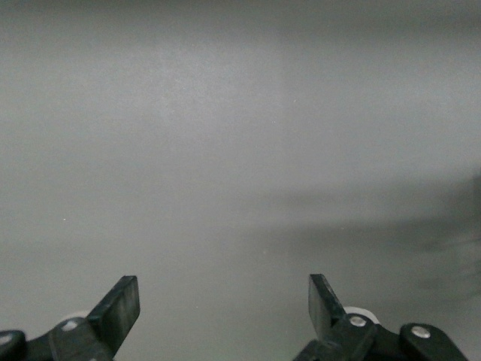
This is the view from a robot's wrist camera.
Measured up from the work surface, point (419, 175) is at 0.0cm.
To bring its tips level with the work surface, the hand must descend 38.5cm.
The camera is 53.6cm above the work surface.
